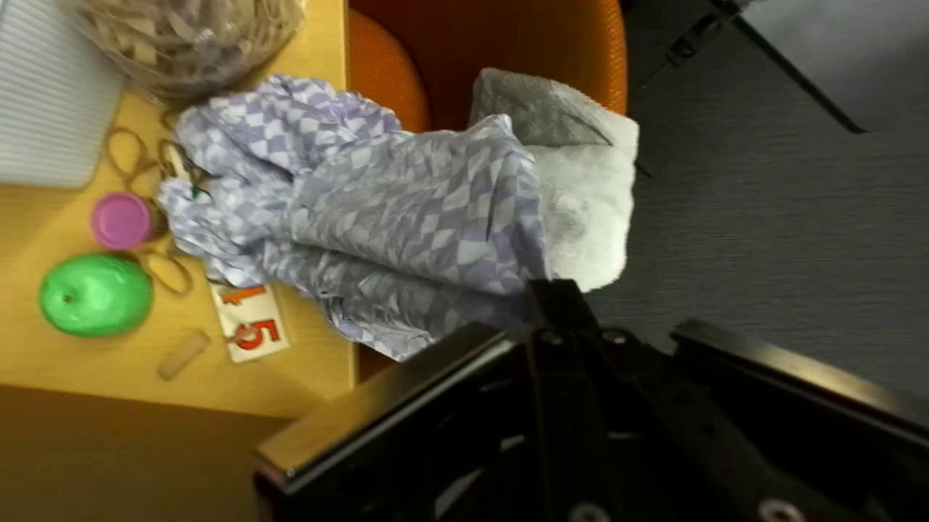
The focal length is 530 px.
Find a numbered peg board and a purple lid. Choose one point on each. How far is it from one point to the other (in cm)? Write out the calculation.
Numbered peg board: at (247, 305), depth: about 50.4 cm
Purple lid: at (120, 218), depth: about 45.7 cm
Difference across the image: about 11.9 cm
Depth difference = 50.4 - 45.7 = 4.7 cm
Total distance = sqrt(difference across the image^2 + depth difference^2) = sqrt(11.9^2 + 4.7^2) = 12.8 cm
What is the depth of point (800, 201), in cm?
131.5
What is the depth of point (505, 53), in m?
0.567
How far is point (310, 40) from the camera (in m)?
0.508
